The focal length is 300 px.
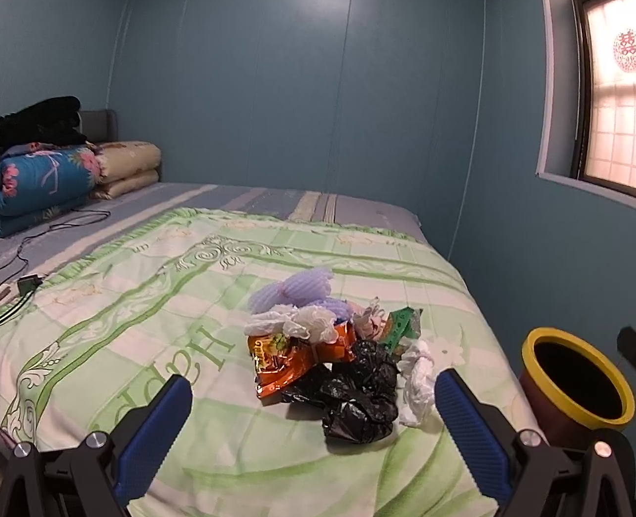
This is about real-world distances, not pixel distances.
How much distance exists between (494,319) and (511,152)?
2.505ft

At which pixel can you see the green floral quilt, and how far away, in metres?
(164, 311), 0.469 metres

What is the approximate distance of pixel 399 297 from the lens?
57.8cm

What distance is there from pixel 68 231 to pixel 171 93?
1.377 meters

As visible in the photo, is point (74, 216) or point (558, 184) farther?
point (74, 216)

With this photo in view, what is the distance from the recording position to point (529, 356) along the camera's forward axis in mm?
384

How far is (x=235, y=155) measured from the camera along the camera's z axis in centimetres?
188.2

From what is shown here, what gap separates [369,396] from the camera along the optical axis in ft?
0.966

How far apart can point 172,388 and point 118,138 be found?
262.5cm

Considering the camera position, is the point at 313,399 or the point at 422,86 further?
the point at 422,86

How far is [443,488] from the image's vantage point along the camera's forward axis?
0.213 m

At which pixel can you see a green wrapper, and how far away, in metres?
(404, 325), 0.390 metres

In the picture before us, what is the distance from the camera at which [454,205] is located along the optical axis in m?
1.769

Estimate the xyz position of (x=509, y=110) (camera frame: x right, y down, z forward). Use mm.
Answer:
(923, -750, 1135)

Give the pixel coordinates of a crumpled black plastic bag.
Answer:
(356, 393)

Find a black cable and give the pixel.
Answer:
(17, 261)

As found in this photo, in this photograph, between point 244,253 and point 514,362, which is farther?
point 514,362

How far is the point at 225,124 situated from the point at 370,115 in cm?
93.0

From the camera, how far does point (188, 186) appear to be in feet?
5.920

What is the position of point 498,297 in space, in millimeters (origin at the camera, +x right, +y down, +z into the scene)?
(770, 148, 1119)

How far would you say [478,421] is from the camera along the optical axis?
0.073 meters

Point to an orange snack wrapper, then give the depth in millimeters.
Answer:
(298, 355), 336 millimeters
